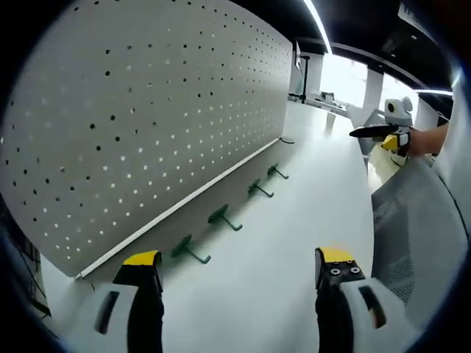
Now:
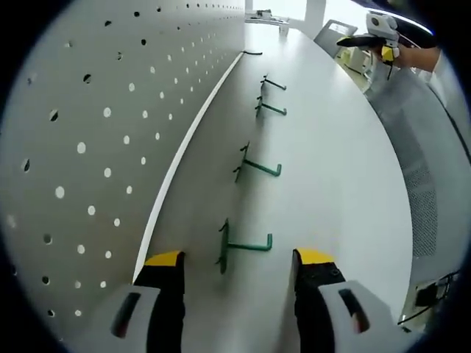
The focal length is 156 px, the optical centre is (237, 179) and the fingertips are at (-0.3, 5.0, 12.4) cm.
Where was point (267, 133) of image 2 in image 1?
[248, 204]
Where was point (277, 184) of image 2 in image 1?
[232, 235]
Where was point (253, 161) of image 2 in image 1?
[225, 216]
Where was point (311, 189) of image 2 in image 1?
[254, 247]
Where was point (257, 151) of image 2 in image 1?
[233, 213]
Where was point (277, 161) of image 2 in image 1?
[241, 222]
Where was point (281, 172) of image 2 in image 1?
[240, 229]
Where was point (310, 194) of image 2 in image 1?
[250, 249]
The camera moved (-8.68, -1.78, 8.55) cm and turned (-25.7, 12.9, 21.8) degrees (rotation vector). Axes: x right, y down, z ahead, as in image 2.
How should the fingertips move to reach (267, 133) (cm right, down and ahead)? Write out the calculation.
In image 1: (248, 204)
Lens distortion: small
With the camera's turn undone = (248, 204) rotated by (25.7, -12.9, -21.8) degrees = (208, 135)
Disparity in x = 208 - 267 = -59 px
Pixels from centre = 208 - 237 = -29 px
Depth = (focal length × move right - pixels from centre × move ahead) / disparity = (156 × (-8.68) - (-29) × 8.55) / (-59) = (-1354.08 - (-247.95)) / (-59) = -1106.13 / (-59) = 18.7 cm
Right of the camera ≈ 3.7 cm
Down from the camera ≈ -5.7 cm
From the fingertips = (right, down, depth) - fingertips = (3.7, -5.7, 18.7) - (-0.3, 5.0, 12.4) = (4.0, -10.7, 6.3) cm
If I closed now, would that point be between the fingertips? no
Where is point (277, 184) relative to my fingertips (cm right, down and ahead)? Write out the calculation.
In image 1: (232, 235)
Lens distortion: small
With the camera's turn undone = (232, 235) rotated by (25.7, -12.9, -21.8) degrees = (205, 169)
Disparity in x = 205 - 277 = -72 px
Pixels from centre = 205 - 237 = -32 px
Depth = (focal length × move right - pixels from centre × move ahead) / disparity = (156 × (-8.68) - (-32) × 8.55) / (-72) = (-1354.08 - (-273.6)) / (-72) = -1080.48 / (-72) = 15.0 cm
Right of the camera = (x - centre x) × depth / focal length = (277 - 237) × 15.0 / 156 = 3.8 cm
Down from the camera = (y - centre y) × depth / focal length = (184 - 179) × 15.0 / 156 = 0.5 cm
From the fingertips = (right, down, depth) - fingertips = (3.8, 0.5, 15.0) - (-0.3, 5.0, 12.4) = (4.1, -4.5, 2.6) cm
If I closed now, would that point be between the fingertips? no
